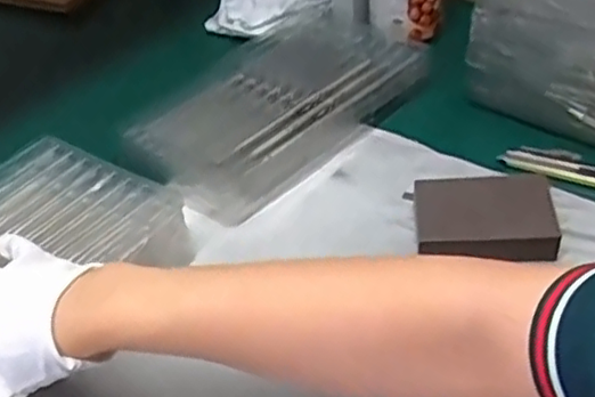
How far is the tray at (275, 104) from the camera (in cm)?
68.9
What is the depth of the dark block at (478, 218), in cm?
53.2
